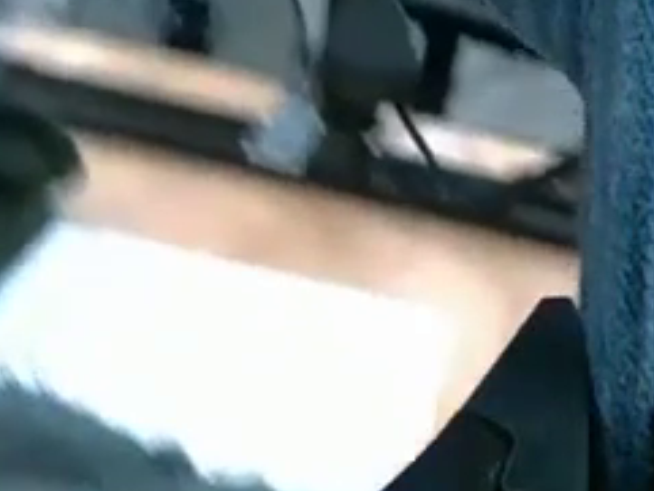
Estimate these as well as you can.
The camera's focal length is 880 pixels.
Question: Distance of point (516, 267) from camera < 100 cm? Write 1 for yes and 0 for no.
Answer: 1

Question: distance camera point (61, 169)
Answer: 71.6 cm

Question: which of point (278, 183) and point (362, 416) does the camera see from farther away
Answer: point (278, 183)

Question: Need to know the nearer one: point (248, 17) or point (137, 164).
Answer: point (137, 164)

